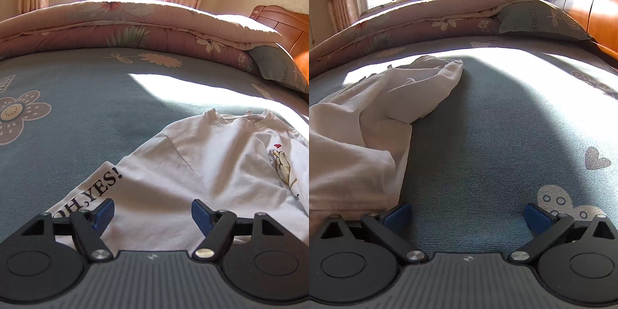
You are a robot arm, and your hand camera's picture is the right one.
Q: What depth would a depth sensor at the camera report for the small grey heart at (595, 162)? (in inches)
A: Estimated at 6.4 inches.
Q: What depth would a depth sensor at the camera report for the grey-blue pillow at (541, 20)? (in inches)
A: Estimated at 20.9 inches.
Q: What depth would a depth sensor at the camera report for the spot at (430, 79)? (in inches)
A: Estimated at 8.3 inches.
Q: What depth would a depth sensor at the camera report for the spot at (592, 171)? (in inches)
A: Estimated at 6.1 inches.
